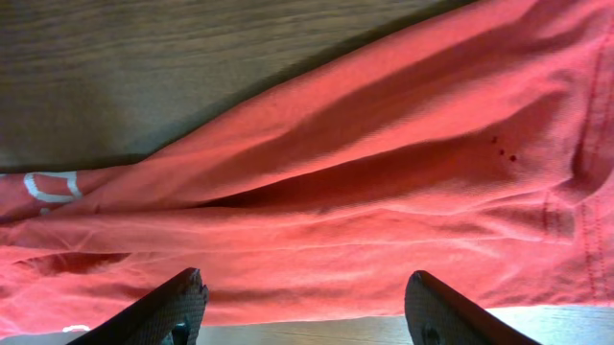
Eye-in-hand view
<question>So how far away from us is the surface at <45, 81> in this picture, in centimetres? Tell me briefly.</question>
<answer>Roughly 20.3 centimeters from the viewpoint.</answer>
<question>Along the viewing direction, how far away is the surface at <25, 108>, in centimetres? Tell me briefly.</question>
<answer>21.6 centimeters or so.</answer>
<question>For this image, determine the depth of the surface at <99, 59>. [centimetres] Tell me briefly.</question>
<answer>Its depth is about 18.9 centimeters.</answer>
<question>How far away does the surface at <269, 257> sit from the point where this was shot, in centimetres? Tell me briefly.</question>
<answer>The camera is 23.7 centimeters from the surface at <269, 257>.</answer>
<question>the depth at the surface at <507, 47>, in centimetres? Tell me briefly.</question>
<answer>14.8 centimeters or so.</answer>
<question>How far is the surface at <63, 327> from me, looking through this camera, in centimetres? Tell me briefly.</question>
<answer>That's 32.8 centimeters.</answer>
